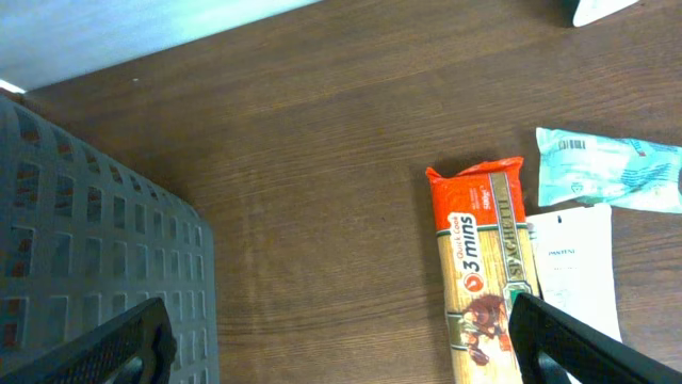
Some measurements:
So how far away from us is point (366, 312) in this picture? [cm] 36.0 cm
Given point (507, 353) and point (340, 332), return the one closer to the camera. point (507, 353)
need distance point (44, 86) to point (507, 353)
[cm] 72.9 cm
Point (340, 332) and point (643, 273): distance? [cm] 29.3 cm
Does point (463, 197) appear closer to the camera than point (44, 86) in this picture? (Y/N) Y
Distance of point (402, 16) from the lens? [cm] 44.2 cm
